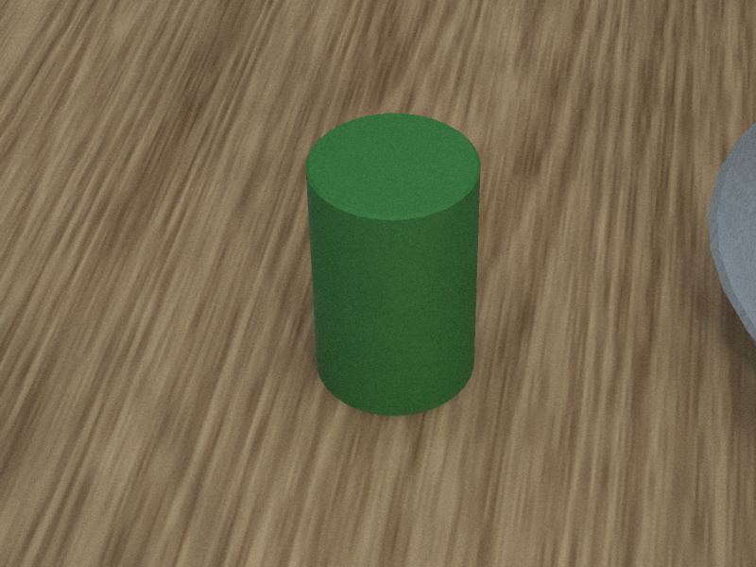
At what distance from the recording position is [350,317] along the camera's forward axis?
539 millimetres

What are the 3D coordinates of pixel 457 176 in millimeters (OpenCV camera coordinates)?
(25, -34, 521)

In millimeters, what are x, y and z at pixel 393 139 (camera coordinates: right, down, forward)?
(5, -47, 537)

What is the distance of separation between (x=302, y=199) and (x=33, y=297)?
0.370ft

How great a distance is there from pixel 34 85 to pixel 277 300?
180 millimetres

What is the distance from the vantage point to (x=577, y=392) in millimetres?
572

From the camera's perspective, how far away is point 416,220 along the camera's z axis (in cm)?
50.8

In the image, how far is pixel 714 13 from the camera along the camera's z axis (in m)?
0.752

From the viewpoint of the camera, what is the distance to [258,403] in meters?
0.571

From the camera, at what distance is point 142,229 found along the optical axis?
643 millimetres

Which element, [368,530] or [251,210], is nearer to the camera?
[368,530]

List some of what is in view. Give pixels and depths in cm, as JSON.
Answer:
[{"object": "cylinder", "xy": [394, 261], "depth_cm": 51.8}]

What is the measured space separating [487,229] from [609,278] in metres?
0.053

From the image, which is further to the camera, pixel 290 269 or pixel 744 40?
pixel 744 40

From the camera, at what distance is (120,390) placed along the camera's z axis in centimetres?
57.6

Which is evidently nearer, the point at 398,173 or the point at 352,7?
the point at 398,173

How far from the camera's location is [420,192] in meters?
0.516

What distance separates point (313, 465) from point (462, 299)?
0.074 m
